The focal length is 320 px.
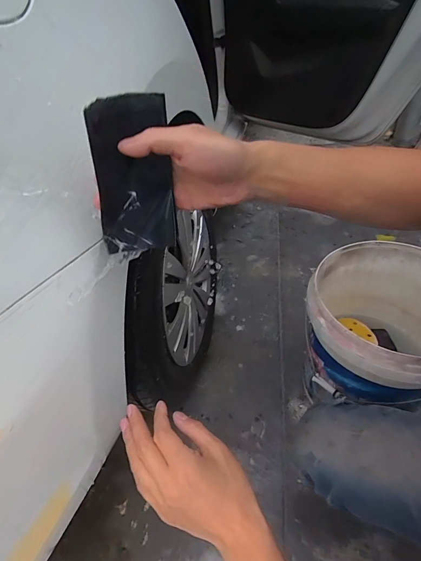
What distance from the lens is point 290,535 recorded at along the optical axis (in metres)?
0.638

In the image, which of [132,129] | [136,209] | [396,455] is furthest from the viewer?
[396,455]

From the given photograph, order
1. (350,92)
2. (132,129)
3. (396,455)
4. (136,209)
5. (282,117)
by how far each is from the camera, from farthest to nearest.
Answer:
(282,117), (350,92), (396,455), (136,209), (132,129)

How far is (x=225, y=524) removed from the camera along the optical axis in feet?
0.929

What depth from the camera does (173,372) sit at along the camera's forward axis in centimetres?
66.9

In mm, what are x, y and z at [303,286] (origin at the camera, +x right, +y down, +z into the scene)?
(330, 20, 1149)

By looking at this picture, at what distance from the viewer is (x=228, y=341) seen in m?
0.998

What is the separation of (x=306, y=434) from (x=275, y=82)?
1.257 m

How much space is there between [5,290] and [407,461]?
19.95 inches

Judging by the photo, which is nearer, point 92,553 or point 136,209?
point 136,209

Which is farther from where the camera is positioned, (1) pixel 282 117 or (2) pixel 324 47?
(1) pixel 282 117

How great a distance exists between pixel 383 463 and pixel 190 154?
1.478 ft

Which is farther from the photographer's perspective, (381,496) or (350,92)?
(350,92)

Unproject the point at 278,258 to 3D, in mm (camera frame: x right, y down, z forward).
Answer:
(257, -82, 1213)

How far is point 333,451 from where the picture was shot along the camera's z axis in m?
0.443

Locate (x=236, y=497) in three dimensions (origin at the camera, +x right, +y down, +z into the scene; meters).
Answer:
(0.023, 0.198, 0.295)

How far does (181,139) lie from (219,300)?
0.888m

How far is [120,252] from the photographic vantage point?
1.100 ft

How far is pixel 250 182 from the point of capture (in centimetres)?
30.1

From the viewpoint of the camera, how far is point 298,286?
1.143 metres

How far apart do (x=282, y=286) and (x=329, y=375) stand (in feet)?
1.642

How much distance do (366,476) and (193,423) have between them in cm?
26.8

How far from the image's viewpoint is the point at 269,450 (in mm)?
759
